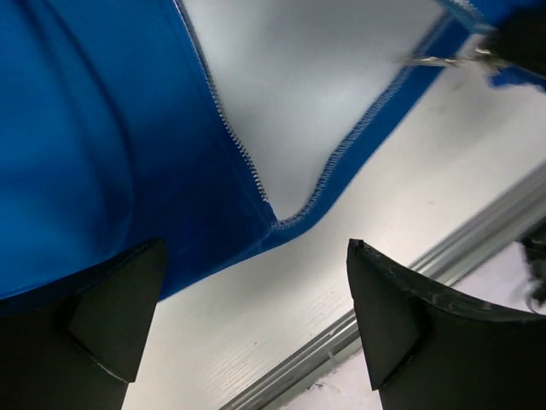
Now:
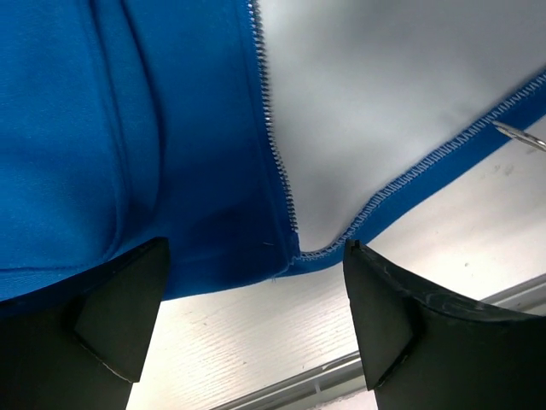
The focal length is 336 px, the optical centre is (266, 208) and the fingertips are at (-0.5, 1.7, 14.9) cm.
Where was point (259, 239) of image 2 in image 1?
[237, 214]
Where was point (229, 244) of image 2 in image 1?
[213, 225]
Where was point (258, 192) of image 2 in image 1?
[225, 170]
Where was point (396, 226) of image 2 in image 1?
[358, 179]
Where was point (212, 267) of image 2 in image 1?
[201, 251]
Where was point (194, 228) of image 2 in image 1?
[177, 217]
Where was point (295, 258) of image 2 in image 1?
[275, 227]
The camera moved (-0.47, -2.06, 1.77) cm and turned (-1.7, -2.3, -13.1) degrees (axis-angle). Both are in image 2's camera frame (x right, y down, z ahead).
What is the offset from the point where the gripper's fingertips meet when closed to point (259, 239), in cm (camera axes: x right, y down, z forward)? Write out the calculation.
In image 1: (237, 214)
Lens distortion: small
Without the rotation = (237, 214) rotated by (1.7, 2.3, 13.1) degrees = (251, 199)
Parallax in y = 199 - 239 = -40 px
Pixels from centre = 199 - 208 = -9 px
Depth = (focal length * move down - pixels from centre * move ahead) / parallax = (336 * (-2.06) - (-9) * 1.77) / (-40) = (-692.16 - (-15.93)) / (-40) = -676.23 / (-40) = 16.9 cm
Right of the camera = (x - centre x) * depth / focal length = (259 - 266) * 16.9 / 336 = -0.4 cm
Down from the camera = (y - centre y) * depth / focal length = (239 - 208) * 16.9 / 336 = 1.6 cm
From the fingertips = (right, down, depth) - fingertips = (-0.4, 1.6, 16.9) - (-0.5, 1.7, 14.9) = (0.1, -0.1, 2.0) cm
Between the fingers? maybe
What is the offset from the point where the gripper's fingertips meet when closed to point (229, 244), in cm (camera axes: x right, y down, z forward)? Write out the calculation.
In image 1: (213, 225)
Lens distortion: small
Without the rotation = (213, 225) rotated by (1.7, 2.3, 13.1) degrees = (225, 204)
Parallax in y = 204 - 244 = -40 px
Pixels from centre = 204 - 208 = -4 px
Depth = (focal length * move down - pixels from centre * move ahead) / parallax = (336 * (-2.06) - (-4) * 1.77) / (-40) = (-692.16 - (-7.08)) / (-40) = -685.08 / (-40) = 17.1 cm
Right of the camera = (x - centre x) * depth / focal length = (229 - 266) * 17.1 / 336 = -1.9 cm
Down from the camera = (y - centre y) * depth / focal length = (244 - 208) * 17.1 / 336 = 1.8 cm
From the fingertips = (right, down, depth) - fingertips = (-1.9, 1.8, 17.1) - (-0.5, 1.7, 14.9) = (-1.4, 0.1, 2.2) cm
Between the fingers? maybe
